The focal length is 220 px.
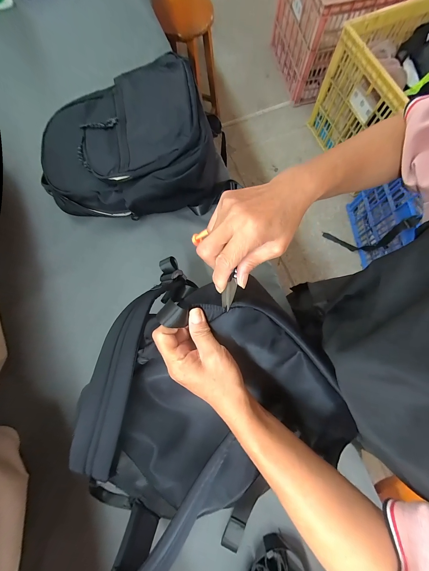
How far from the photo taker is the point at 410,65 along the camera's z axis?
3.657 ft

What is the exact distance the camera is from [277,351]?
25.0cm

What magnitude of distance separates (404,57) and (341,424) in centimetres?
180.3

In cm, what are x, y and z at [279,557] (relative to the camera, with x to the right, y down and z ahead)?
(10.0, 41.8, 34.5)

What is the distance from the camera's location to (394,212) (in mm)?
1042

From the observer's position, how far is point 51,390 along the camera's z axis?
0.43m

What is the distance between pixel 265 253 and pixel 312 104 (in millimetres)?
1962

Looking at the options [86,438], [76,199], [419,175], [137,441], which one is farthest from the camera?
[76,199]

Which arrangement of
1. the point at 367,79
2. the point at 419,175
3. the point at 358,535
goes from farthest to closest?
the point at 367,79 > the point at 419,175 > the point at 358,535

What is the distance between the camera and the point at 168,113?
41.6 centimetres

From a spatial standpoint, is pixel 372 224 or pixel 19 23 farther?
pixel 372 224

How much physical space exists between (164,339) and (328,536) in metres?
0.21

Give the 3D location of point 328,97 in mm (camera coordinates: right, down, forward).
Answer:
(653, -1076, 1285)

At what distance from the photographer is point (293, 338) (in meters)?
0.25

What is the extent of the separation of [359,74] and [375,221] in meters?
0.69

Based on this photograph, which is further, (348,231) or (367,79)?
(348,231)

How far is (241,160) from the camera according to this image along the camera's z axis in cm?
172.3

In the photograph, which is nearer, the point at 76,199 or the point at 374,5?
the point at 76,199

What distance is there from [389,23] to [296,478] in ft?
5.78

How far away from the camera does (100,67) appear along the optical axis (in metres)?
1.02

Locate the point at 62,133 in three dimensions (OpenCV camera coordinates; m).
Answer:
(-0.337, -0.336, 0.498)

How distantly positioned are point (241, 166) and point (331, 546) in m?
1.94

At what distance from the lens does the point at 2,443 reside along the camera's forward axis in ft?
1.27
